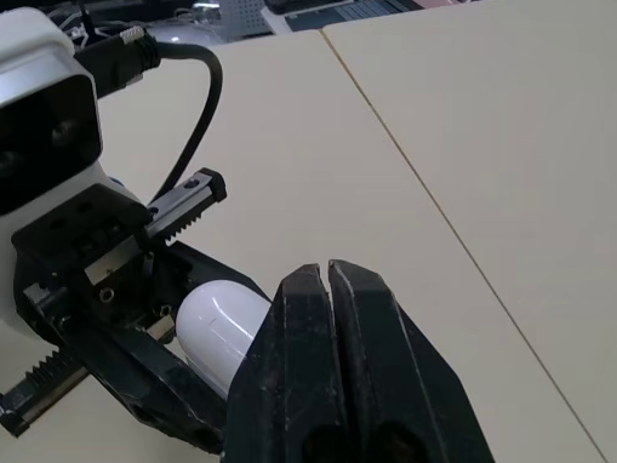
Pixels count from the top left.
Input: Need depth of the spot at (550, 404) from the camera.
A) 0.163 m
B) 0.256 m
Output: B) 0.256 m
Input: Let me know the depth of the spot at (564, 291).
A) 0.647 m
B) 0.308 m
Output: B) 0.308 m
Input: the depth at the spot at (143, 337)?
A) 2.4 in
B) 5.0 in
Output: B) 5.0 in
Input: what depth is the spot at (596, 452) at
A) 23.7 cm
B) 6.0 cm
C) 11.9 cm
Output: A) 23.7 cm
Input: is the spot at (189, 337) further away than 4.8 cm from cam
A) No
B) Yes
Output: B) Yes
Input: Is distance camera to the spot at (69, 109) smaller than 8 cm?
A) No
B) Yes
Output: A) No
